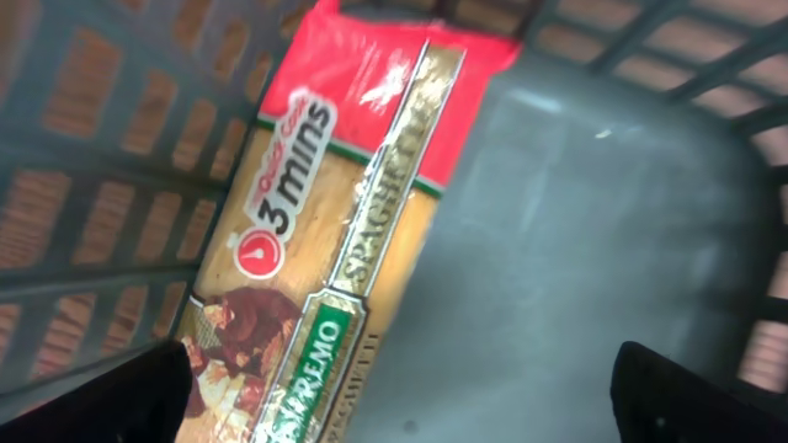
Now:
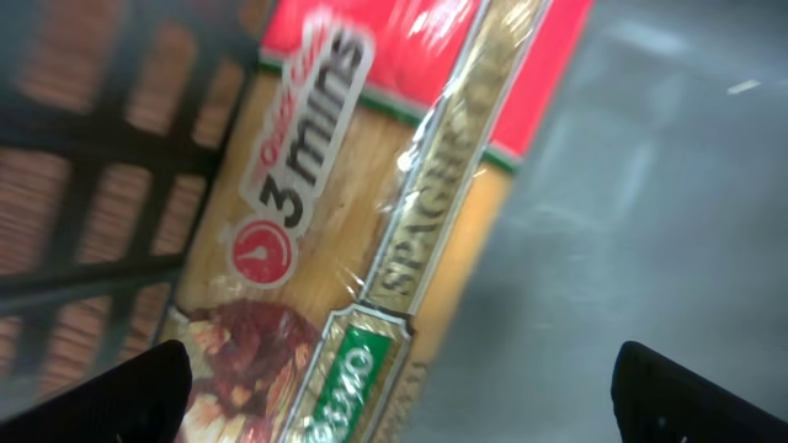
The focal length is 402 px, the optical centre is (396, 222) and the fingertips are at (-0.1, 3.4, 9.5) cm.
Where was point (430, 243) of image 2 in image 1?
[377, 244]
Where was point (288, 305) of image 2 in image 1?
[278, 291]
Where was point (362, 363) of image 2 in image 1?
[331, 332]
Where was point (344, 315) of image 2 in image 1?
[318, 297]
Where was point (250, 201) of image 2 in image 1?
[251, 216]
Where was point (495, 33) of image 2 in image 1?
[417, 103]
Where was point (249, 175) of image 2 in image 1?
[250, 198]
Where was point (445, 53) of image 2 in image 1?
[384, 117]
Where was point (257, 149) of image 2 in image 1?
[257, 180]
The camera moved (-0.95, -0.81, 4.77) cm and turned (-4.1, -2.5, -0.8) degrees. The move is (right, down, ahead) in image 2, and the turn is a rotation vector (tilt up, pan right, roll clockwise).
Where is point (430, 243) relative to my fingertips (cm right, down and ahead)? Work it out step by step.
Match in image 1: (377, 244)
Lens distortion: small
Corrected for the turn = (377, 244) rotated by (4.1, 2.5, 0.8) degrees = (394, 215)
Disparity in x = 394 - 430 = -36 px
Pixels from centre = 394 - 396 = -2 px
Depth = (focal length · move right - pixels from centre · move ahead) / disparity = (402 · (-0.95) - (-2) · 4.77) / (-36) = (-381.9 - (-9.54)) / (-36) = -372.36 / (-36) = 10.3 cm
Right of the camera = (x - centre x) · depth / focal length = (430 - 396) · 10.3 / 402 = 0.9 cm
Down from the camera = (y - centre y) · depth / focal length = (243 - 222) · 10.3 / 402 = 0.5 cm
Offset = (right, down, depth) - fingertips = (0.9, 0.5, 10.3) - (-0.1, 3.4, 9.5) = (1.0, -2.9, 0.8) cm
Would closing now pinch that exact spot? no
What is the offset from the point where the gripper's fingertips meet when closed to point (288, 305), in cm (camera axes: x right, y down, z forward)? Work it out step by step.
Match in image 1: (278, 291)
Lens distortion: small
Corrected for the turn = (278, 291) rotated by (4.1, 2.5, 0.8) degrees = (297, 260)
Disparity in y = 260 - 305 = -45 px
Pixels from centre = 260 - 222 = 38 px
Depth = (focal length · move down - pixels from centre · move ahead) / disparity = (402 · (-0.81) - 38 · 4.77) / (-45) = (-325.62 - 181.26) / (-45) = -506.88 / (-45) = 11.3 cm
Right of the camera = (x - centre x) · depth / focal length = (288 - 396) · 11.3 / 402 = -3.0 cm
Down from the camera = (y - centre y) · depth / focal length = (305 - 222) · 11.3 / 402 = 2.3 cm
Offset = (right, down, depth) - fingertips = (-3.0, 2.3, 11.3) - (-0.1, 3.4, 9.5) = (-2.9, -1.1, 1.8) cm
Would closing now pinch that exact spot? no
